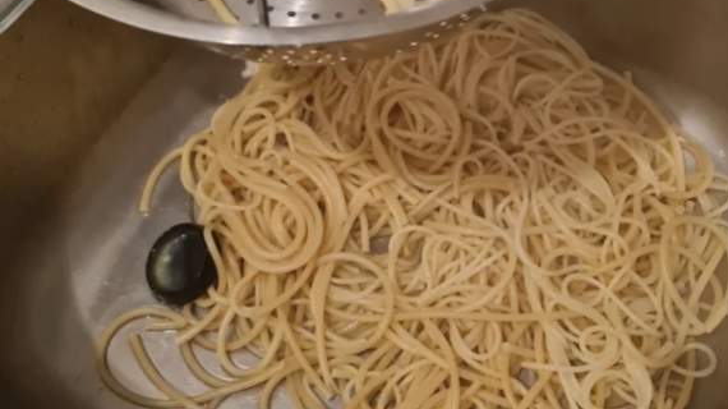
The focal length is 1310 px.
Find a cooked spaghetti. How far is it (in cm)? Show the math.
Location: (451, 302)
Opposite edges: (129, 399), (727, 179)
Apparent span = √((727 − 129)² + (399 − 179)²) = 637 px
Real span ≈ 28.0 cm
Depth = focal length × real span / apparent span = 1310 × 28.0 / 637 = 57.6 cm
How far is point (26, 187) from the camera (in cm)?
58.3
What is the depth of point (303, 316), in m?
0.581
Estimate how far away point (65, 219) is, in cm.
60.0
